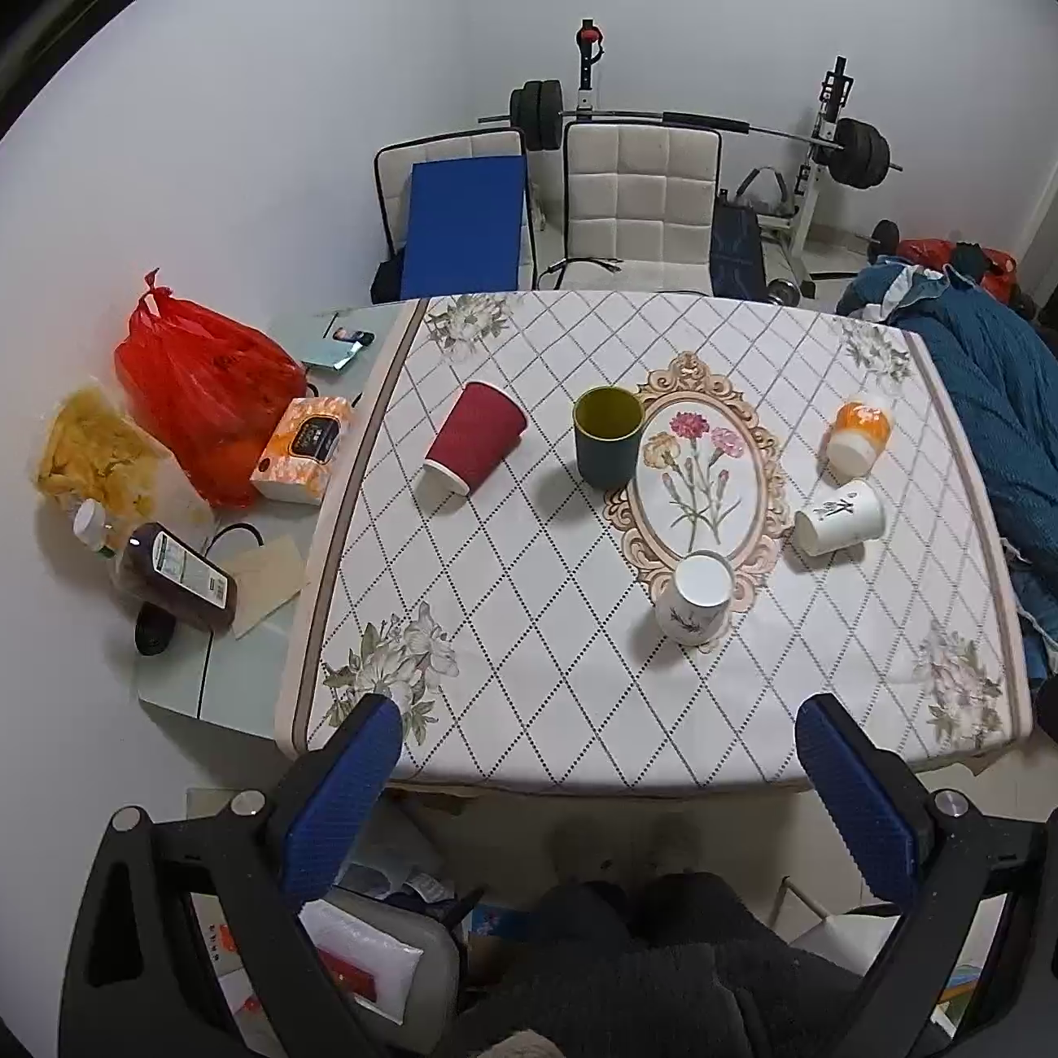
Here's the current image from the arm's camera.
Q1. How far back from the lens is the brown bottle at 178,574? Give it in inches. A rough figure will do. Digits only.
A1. 16

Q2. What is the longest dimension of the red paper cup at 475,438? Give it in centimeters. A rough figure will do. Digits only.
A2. 12

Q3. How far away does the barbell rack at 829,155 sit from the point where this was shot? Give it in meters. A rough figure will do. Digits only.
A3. 1.41

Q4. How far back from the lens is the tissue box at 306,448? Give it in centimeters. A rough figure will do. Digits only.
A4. 53

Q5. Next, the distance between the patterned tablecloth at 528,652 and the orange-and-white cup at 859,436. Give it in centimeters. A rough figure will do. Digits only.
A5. 45

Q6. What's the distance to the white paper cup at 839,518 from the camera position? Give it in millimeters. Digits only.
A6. 482

